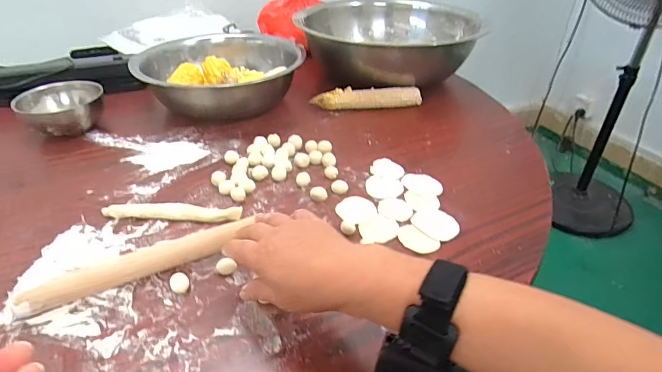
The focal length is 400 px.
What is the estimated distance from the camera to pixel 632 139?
1687mm

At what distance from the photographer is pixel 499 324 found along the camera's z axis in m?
0.243

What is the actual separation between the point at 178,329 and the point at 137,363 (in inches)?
1.71

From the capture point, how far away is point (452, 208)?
53.7 centimetres

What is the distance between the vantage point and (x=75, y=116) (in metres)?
0.672

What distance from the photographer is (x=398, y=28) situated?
1.053 metres

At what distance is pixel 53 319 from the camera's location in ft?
1.258

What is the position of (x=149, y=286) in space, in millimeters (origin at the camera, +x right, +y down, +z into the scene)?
(-195, 108, 420)

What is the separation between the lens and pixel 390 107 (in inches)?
32.21

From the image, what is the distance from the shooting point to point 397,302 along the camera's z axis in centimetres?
26.8

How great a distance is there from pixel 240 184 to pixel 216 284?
0.563 feet

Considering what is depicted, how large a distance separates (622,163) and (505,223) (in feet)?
5.975

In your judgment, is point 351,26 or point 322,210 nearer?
point 322,210

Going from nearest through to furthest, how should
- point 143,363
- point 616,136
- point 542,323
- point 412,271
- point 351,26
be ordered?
1. point 542,323
2. point 412,271
3. point 143,363
4. point 351,26
5. point 616,136

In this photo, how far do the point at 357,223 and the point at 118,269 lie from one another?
0.912ft

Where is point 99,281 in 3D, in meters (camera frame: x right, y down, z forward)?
(-0.243, 0.100, 0.412)

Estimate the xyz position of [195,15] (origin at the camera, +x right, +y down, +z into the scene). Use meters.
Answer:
(-0.432, -0.541, 1.246)

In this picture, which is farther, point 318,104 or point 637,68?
point 637,68

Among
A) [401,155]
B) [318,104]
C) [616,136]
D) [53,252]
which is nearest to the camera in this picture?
[53,252]

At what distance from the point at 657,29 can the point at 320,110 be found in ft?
4.635

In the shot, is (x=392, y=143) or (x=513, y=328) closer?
(x=513, y=328)

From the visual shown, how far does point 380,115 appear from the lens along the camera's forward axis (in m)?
0.796

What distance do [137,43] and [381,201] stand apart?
34.83 inches
